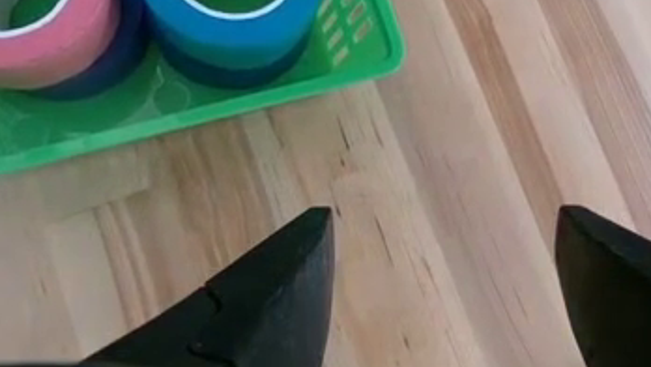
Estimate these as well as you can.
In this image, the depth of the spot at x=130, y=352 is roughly 64 mm.
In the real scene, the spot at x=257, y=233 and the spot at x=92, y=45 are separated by 87 mm, point to point.
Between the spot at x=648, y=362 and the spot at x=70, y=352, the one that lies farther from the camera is the spot at x=70, y=352.
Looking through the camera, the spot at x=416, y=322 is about 237 mm away.
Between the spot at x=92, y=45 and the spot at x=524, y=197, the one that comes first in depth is the spot at x=92, y=45.
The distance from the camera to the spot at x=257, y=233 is 235 mm.
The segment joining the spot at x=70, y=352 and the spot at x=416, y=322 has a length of 122 mm.
